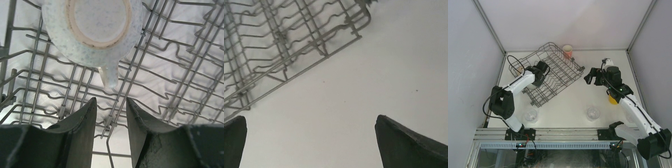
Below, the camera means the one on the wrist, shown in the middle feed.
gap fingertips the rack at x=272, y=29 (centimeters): 34
